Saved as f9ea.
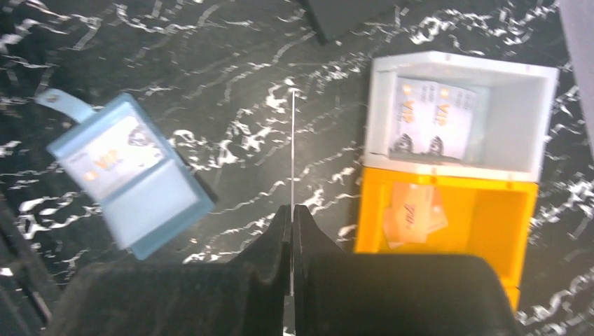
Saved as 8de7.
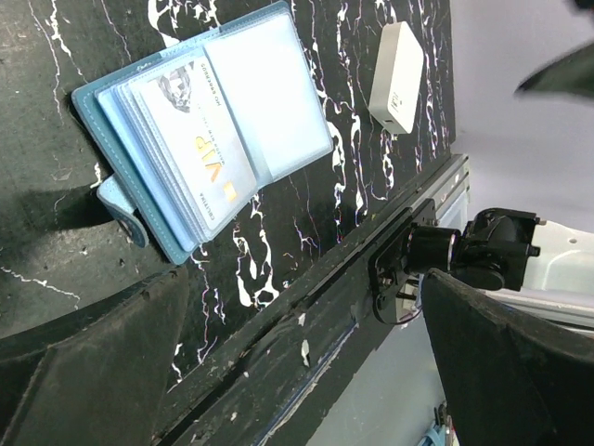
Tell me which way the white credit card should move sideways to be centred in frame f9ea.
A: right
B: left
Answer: B
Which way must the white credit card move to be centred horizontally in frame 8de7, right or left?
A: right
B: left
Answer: A
